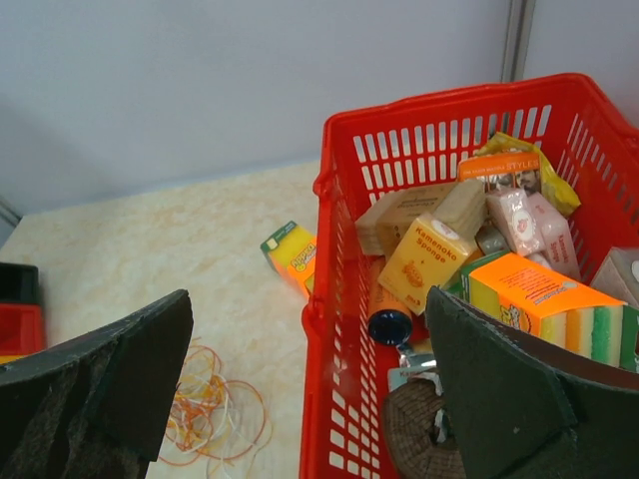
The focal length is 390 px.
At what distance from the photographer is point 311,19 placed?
2.165 ft

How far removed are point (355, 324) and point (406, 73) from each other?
0.526 metres

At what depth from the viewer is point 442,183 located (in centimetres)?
52.9

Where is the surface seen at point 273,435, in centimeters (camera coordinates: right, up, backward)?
(-6.1, -25.2, -50.9)

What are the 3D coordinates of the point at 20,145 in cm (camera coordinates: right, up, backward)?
(-66.2, 21.6, -85.5)

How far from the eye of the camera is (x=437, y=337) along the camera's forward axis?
0.136 m

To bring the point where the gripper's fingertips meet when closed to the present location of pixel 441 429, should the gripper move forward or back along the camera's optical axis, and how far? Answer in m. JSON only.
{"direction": "forward", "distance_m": 0.207}

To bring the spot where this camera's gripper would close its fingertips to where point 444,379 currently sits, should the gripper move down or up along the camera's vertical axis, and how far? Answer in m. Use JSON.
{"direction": "down", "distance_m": 0.025}

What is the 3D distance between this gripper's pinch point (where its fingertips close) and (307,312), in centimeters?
18.3

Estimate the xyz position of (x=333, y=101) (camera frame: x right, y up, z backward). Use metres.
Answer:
(0.029, 0.281, -0.774)

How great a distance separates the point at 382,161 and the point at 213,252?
0.380 meters

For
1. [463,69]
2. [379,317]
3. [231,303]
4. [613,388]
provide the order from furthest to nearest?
[463,69], [231,303], [379,317], [613,388]

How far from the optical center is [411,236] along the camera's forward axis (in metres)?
0.444

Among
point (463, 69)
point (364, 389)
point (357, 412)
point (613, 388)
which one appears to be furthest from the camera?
point (463, 69)

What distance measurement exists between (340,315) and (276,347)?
0.819ft

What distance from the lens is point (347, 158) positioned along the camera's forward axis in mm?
532

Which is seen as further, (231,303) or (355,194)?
(231,303)

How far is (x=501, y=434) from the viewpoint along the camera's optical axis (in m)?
0.090

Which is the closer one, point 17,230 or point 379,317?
point 379,317

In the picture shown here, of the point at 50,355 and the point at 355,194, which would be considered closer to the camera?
the point at 50,355

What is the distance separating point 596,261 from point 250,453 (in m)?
0.478

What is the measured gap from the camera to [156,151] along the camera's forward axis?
86.6 centimetres

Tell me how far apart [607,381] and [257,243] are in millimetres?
694

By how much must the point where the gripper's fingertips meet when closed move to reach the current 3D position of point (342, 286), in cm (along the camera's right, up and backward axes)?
(2.8, -2.5, -25.1)

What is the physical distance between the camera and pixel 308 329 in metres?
0.320

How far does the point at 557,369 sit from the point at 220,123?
2.705 ft

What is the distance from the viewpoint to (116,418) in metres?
0.091
